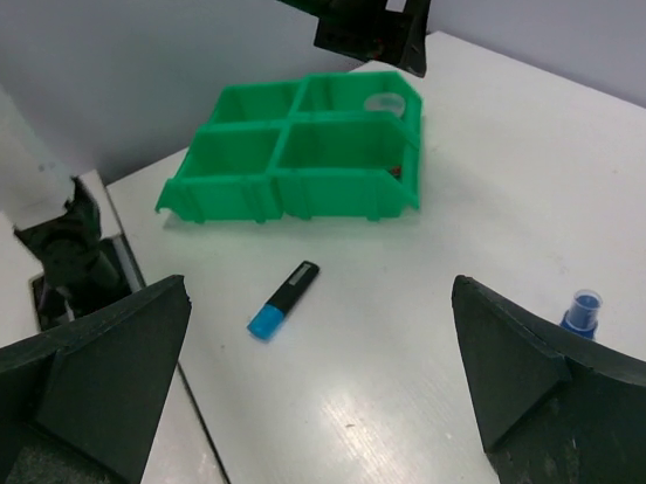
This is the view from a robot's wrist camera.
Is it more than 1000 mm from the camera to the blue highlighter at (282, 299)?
nope
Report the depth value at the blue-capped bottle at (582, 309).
approx. 29.9 cm
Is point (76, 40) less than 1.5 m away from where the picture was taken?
yep
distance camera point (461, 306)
approx. 13.7 cm
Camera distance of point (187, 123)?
approx. 80.3 cm
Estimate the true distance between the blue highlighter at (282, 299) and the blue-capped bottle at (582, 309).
approx. 29.2 cm
